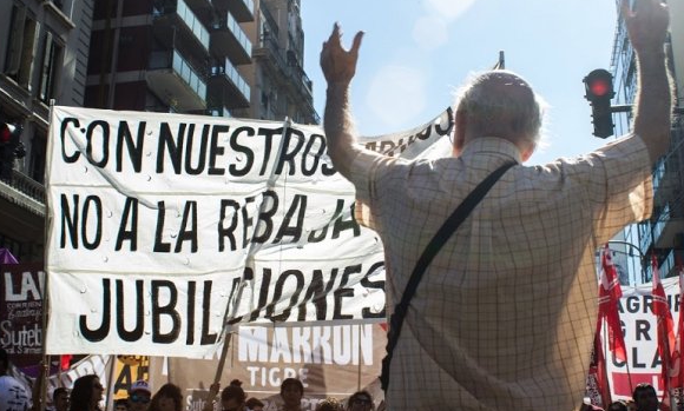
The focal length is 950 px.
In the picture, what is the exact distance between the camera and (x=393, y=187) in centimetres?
237

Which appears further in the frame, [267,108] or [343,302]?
[267,108]

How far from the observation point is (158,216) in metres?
6.21

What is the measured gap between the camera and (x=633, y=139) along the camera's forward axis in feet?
7.64

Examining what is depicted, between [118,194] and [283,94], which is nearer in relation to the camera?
[118,194]

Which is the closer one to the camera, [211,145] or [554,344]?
[554,344]

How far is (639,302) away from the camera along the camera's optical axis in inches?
493

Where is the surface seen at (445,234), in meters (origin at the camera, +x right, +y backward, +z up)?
(0.24, -2.23, -0.07)

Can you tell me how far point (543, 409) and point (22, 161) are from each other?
74.0 feet

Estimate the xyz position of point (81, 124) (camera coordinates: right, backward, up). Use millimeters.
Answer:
(-1830, -6706, 573)

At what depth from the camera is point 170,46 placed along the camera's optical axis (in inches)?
1329

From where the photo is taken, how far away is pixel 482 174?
7.51ft

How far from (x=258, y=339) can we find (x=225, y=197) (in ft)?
12.2

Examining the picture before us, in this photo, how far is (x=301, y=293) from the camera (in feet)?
20.3

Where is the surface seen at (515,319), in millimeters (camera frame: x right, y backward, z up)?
(398, -2185, -262)

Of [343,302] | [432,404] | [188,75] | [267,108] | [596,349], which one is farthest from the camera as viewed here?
[267,108]

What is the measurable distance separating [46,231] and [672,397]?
761 centimetres

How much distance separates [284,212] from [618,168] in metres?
4.28

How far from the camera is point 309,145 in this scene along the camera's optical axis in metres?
6.89

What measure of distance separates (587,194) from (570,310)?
11.0 inches

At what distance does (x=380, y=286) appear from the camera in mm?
6349

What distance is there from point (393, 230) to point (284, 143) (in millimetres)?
4602

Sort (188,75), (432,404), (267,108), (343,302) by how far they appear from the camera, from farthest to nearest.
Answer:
(267,108) > (188,75) > (343,302) > (432,404)
